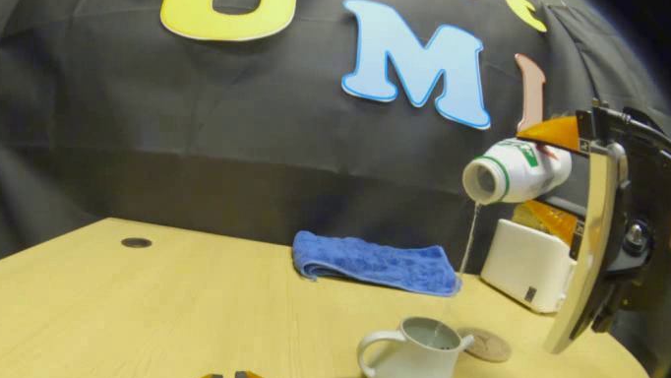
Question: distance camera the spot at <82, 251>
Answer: about 372 mm

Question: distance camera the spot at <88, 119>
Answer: about 519 mm

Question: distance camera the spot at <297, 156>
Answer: about 661 mm

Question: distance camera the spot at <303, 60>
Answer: about 661 mm

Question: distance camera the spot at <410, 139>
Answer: about 710 mm

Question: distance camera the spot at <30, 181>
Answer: about 475 mm

